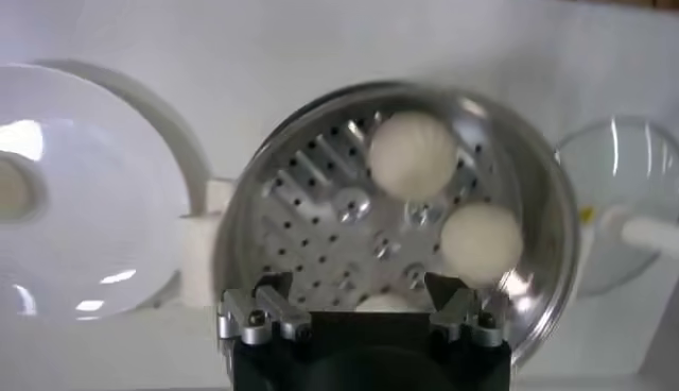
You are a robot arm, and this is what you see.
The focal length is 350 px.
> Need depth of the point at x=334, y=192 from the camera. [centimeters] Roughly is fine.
33 cm.
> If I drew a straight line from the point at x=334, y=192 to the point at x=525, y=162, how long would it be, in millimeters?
168 mm.
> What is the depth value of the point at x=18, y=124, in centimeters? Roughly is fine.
40 cm.
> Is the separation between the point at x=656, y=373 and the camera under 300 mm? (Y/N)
N.
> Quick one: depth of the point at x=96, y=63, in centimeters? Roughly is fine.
39 cm.
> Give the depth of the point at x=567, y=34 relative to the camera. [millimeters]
472 mm.
